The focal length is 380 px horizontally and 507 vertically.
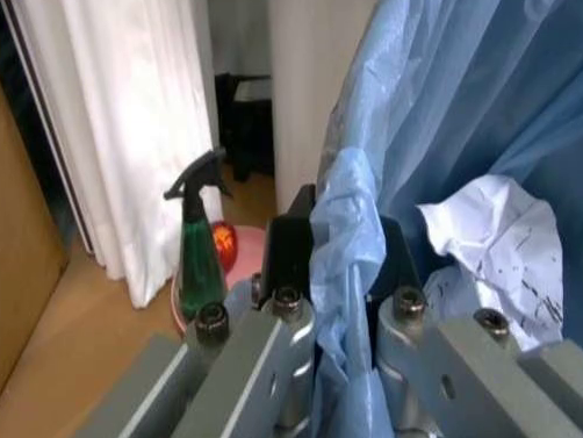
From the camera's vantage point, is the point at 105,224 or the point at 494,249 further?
the point at 105,224

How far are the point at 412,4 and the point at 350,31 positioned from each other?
0.36 meters

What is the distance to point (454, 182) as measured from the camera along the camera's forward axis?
0.22m

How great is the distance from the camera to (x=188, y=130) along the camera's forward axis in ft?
1.90

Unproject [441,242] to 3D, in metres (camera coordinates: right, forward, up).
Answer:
(0.083, 0.206, -0.009)

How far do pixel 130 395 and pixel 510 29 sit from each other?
179 millimetres

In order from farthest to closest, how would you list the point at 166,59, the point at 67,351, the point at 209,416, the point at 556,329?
the point at 67,351, the point at 166,59, the point at 556,329, the point at 209,416

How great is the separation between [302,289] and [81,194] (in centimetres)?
60.5

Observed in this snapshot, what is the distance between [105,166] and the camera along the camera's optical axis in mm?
506

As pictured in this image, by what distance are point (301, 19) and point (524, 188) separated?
353 mm

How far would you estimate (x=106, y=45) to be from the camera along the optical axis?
0.47m

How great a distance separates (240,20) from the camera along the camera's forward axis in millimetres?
901

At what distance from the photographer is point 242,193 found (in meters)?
0.81

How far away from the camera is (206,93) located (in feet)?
2.04

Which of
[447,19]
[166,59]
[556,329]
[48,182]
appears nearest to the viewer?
[447,19]

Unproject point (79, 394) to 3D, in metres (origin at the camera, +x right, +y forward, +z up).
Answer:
(-0.307, 0.551, -0.190)

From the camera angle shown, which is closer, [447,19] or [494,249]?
[447,19]

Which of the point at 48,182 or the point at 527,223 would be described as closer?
the point at 527,223

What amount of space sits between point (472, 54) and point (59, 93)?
1.685 ft

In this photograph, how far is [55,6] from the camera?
0.44 metres

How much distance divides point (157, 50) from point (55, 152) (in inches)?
8.40

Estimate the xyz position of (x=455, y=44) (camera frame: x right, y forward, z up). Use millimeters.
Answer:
(69, 156, 55)

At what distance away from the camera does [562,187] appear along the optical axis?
206 mm
